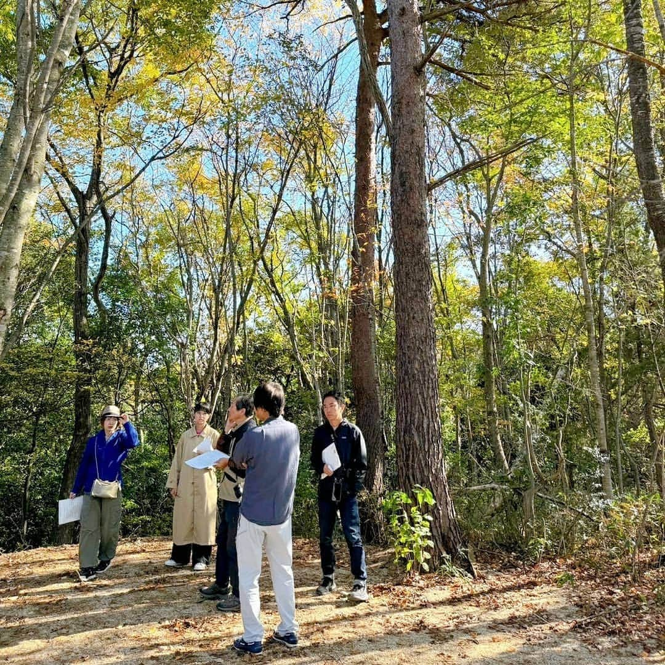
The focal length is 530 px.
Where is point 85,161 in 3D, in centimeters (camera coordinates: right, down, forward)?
(-461, -319, 993)

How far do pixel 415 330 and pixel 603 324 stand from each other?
17.0ft

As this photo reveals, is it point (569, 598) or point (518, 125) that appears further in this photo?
point (518, 125)

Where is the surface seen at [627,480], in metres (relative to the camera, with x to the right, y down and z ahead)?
(5.61, 2.82, 10.12)

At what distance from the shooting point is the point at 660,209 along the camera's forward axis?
5871mm

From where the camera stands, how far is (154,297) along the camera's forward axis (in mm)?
10523

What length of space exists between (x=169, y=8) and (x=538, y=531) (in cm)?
813

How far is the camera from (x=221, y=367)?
331 inches

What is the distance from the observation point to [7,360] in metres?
10.9

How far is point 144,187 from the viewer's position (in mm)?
10742

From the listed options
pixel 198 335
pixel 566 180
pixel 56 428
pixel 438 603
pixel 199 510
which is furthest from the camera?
pixel 56 428

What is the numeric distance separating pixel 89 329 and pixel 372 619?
939 cm

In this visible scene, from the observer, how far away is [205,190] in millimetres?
8820

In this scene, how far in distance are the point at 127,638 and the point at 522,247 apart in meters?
5.86

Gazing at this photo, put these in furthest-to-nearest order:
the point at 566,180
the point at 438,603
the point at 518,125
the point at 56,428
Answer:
the point at 56,428 → the point at 566,180 → the point at 518,125 → the point at 438,603

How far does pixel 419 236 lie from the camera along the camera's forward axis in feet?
17.9

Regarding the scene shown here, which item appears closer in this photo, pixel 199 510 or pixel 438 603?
pixel 438 603

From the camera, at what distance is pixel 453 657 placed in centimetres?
331

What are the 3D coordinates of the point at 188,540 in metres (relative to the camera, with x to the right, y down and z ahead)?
(-1.41, 2.03, 5.20)

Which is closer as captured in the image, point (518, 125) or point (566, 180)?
point (518, 125)

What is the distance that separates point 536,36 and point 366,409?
5333 mm

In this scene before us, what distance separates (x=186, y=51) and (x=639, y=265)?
7.34 metres

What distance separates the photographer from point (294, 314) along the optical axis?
8836 mm
